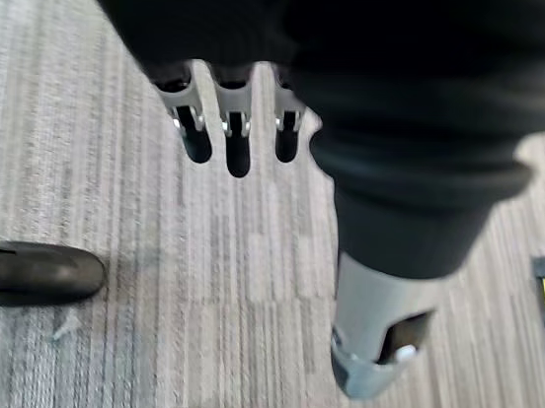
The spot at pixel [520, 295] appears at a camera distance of 103.9 cm.
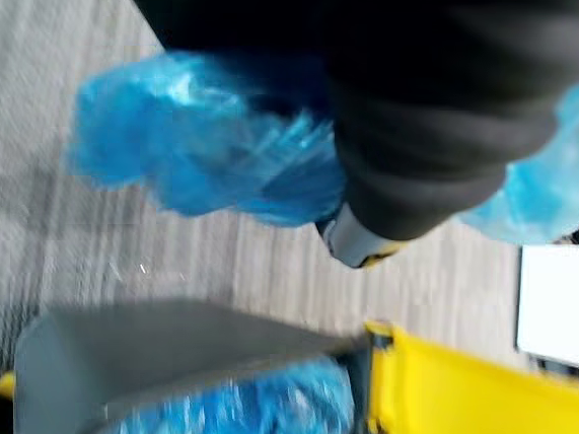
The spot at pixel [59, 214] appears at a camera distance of 46.6 cm.
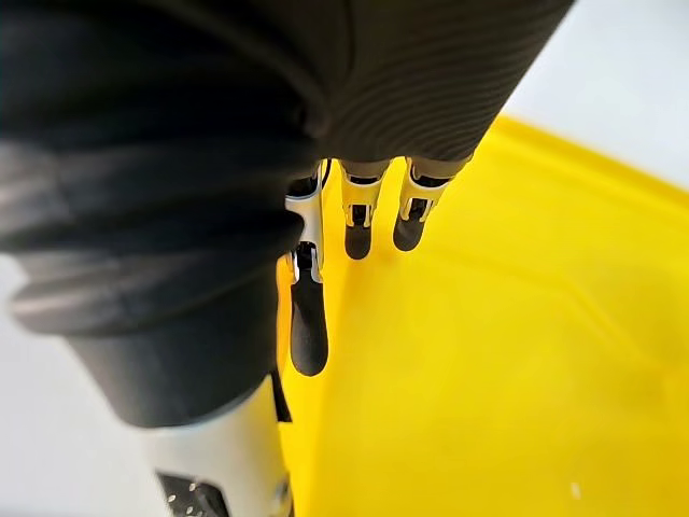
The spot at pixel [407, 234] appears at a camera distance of 16.2 cm.
